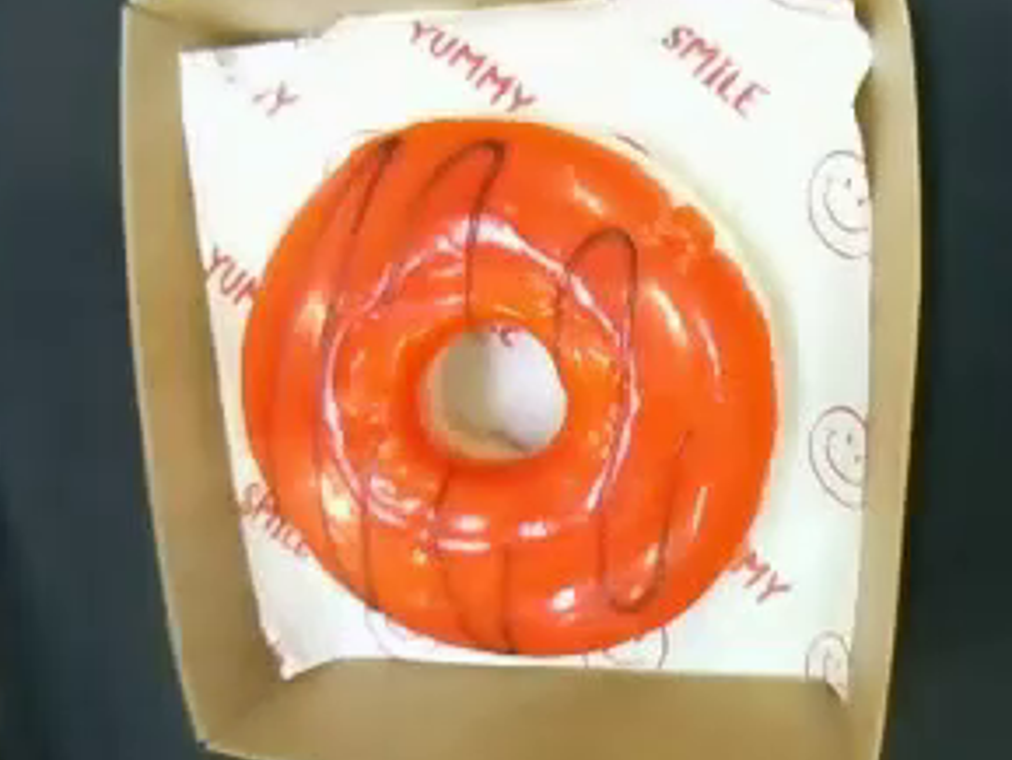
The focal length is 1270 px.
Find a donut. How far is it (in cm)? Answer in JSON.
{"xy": [562, 548], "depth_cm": 21.3}
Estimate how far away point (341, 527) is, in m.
0.22
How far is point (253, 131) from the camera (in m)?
0.22
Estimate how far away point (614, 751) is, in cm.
23.5
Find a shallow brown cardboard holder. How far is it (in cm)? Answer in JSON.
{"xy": [516, 737], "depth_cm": 24.0}
